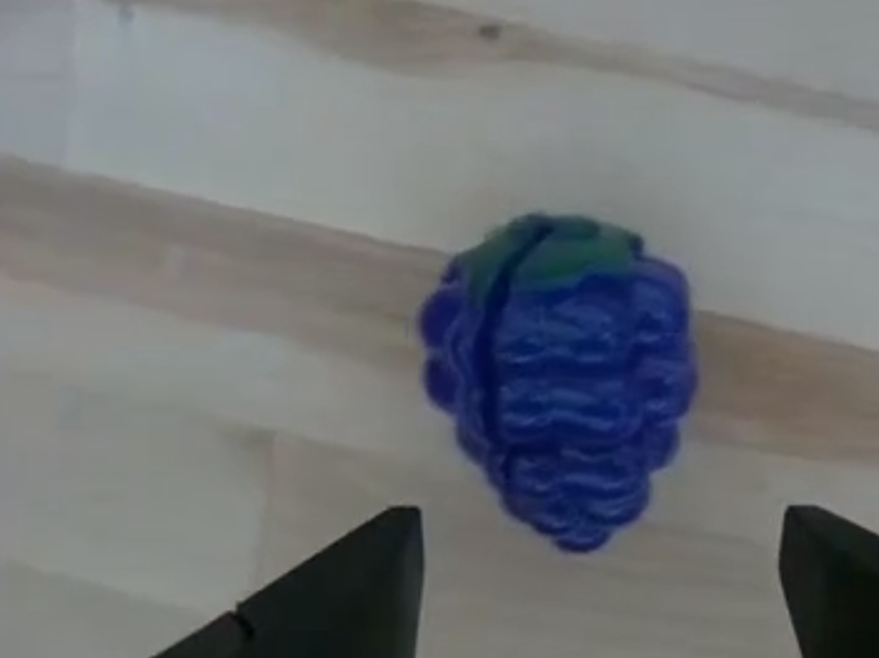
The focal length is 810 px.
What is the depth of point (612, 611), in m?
0.186
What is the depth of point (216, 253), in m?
0.176
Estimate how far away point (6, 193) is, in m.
0.177
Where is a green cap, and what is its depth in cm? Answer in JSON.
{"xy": [592, 253], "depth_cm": 13.3}
